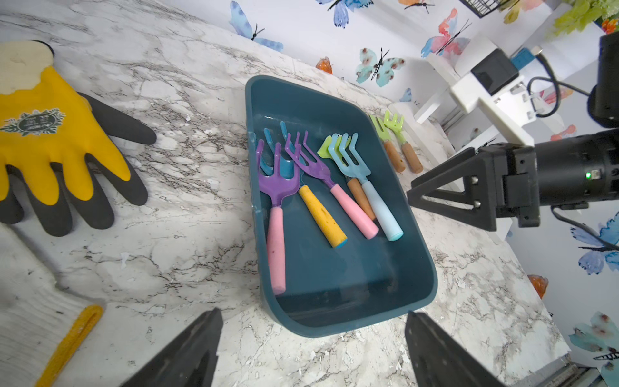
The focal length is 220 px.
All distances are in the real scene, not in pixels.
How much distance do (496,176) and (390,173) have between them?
7.73 inches

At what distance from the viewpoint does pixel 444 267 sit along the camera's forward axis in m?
0.424

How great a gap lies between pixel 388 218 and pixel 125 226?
1.113 feet

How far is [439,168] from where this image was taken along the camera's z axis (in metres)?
0.225

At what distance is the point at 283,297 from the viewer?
26.0 cm

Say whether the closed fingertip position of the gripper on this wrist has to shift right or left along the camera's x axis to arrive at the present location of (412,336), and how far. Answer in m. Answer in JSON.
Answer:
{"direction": "right", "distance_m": 0.039}

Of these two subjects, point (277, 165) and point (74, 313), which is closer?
point (74, 313)

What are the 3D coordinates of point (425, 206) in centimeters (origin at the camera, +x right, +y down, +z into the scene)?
(11.8, 0.9, 22.7)

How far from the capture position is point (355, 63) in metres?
0.634

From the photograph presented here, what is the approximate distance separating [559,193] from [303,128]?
356 mm

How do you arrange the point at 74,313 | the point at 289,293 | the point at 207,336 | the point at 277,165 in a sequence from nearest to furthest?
1. the point at 207,336
2. the point at 74,313
3. the point at 289,293
4. the point at 277,165

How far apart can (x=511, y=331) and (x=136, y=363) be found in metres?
0.596

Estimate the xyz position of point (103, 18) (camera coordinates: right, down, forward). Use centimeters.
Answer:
(-33.7, -26.9, 34.8)

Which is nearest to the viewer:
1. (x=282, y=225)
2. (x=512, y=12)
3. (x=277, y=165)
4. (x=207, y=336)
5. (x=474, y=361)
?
(x=474, y=361)

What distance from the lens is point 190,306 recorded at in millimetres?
219

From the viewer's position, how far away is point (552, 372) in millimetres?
416

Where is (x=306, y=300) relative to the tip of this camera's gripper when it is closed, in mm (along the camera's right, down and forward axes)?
(-7, 71, 176)

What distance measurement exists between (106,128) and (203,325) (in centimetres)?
29.7

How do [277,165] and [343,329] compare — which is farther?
[277,165]

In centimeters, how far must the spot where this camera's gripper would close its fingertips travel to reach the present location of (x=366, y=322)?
14.8

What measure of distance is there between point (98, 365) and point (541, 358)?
0.686 meters

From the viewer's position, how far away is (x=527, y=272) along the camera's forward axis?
0.602 meters

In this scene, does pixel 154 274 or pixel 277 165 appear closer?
pixel 154 274

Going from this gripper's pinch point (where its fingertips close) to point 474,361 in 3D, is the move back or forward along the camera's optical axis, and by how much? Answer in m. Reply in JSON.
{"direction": "back", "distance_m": 0.033}

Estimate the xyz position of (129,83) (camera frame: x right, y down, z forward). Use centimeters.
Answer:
(-26.5, -15.4, 31.3)

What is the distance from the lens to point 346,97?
23.26 inches

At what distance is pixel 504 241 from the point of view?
0.590m
